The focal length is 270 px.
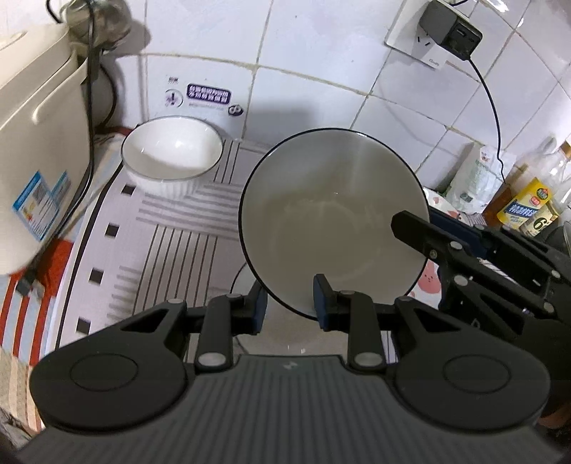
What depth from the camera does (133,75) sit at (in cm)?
27.0

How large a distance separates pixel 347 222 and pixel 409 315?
0.101m

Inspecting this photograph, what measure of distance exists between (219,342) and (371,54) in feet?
1.053

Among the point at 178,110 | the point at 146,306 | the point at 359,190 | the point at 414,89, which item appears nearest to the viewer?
the point at 359,190

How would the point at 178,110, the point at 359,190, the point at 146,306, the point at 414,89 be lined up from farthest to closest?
the point at 178,110
the point at 414,89
the point at 146,306
the point at 359,190

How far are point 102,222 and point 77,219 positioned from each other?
3.9 centimetres

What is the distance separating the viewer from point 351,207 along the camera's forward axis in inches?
6.85

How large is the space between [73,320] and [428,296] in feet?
1.299

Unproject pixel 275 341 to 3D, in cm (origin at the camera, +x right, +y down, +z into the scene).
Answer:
(-1.2, 11.3, 24.1)

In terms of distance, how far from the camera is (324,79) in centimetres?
29.3

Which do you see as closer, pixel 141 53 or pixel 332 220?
pixel 332 220

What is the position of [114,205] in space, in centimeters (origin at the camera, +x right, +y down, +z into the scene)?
(-20.2, -2.1, 26.4)

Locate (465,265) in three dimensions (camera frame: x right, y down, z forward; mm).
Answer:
(84, 19, 105)

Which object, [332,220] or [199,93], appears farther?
[199,93]

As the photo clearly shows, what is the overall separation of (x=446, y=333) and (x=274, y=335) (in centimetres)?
20.4

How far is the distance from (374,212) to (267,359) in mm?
133

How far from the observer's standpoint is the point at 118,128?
0.334 metres

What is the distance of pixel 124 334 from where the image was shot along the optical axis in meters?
0.062

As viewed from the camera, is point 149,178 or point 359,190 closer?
point 359,190

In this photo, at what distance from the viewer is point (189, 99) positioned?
0.314 m

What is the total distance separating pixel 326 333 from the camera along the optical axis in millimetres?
257

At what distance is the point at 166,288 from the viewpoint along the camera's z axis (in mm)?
239

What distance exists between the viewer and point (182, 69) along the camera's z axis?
0.274m
